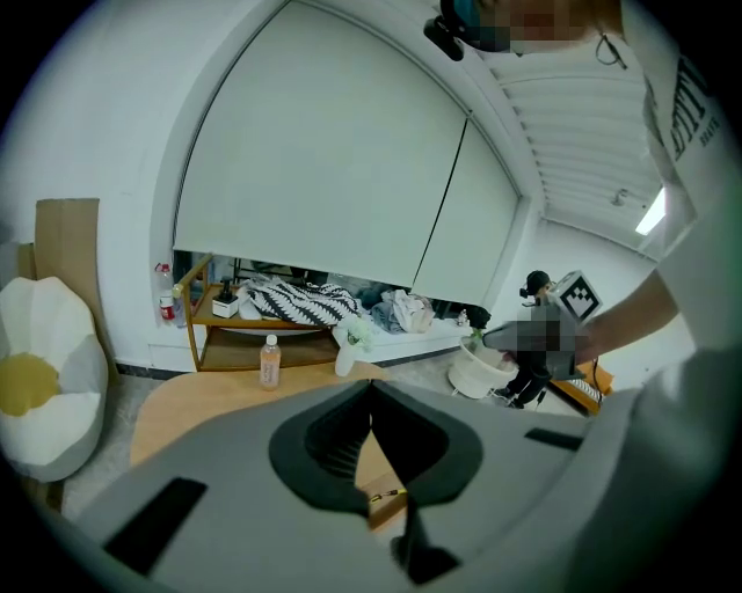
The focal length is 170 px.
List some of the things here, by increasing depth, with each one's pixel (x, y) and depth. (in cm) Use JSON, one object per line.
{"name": "black and white blanket", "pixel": [327, 305], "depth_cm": 66.0}
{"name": "white vase", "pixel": [347, 357], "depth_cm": 70.2}
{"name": "white basket", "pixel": [474, 374], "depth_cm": 140.6}
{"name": "grey clothes pile", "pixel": [399, 312], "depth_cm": 147.0}
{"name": "white roller blind", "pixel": [463, 255], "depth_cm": 186.4}

